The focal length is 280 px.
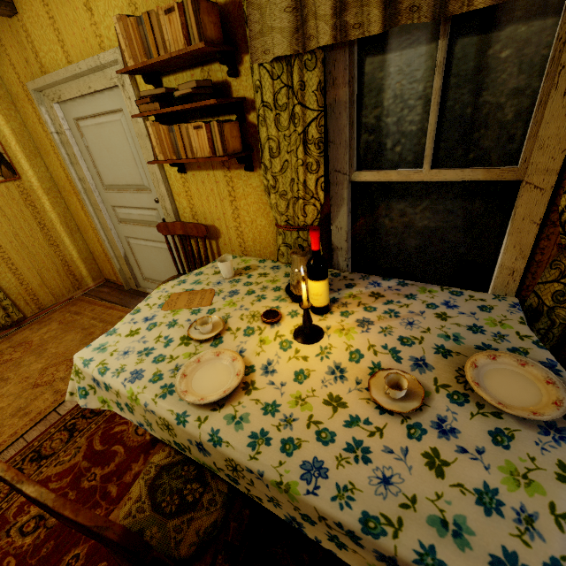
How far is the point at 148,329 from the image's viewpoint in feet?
5.24

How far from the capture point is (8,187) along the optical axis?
3133 millimetres

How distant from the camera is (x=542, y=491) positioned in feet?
2.50

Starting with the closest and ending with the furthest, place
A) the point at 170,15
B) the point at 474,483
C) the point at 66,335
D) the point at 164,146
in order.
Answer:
the point at 474,483
the point at 170,15
the point at 164,146
the point at 66,335

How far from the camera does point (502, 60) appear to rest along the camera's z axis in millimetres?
1207

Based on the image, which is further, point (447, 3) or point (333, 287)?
point (333, 287)

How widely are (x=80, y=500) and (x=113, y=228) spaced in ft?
9.04

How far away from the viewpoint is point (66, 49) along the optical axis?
2.30 meters

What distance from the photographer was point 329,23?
1202 mm

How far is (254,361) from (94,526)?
29.6 inches

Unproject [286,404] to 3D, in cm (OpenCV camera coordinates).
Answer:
(1, 46, 108)

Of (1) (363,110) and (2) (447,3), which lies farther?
(1) (363,110)

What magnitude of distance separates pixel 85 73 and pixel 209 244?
1.67 m

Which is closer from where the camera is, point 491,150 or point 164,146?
point 491,150

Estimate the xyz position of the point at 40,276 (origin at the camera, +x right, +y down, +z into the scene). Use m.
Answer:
(-3.02, -0.08, 3.52)

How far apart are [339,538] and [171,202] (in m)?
2.56

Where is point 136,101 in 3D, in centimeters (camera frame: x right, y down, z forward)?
(-98, -122, 190)

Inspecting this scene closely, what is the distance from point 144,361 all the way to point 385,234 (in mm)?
1577

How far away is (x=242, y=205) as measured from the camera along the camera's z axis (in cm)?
222

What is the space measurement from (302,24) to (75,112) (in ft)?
8.45

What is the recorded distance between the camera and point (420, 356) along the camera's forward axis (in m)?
1.20

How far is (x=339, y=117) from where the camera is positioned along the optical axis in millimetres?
1559

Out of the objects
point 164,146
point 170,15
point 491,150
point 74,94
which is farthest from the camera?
point 74,94
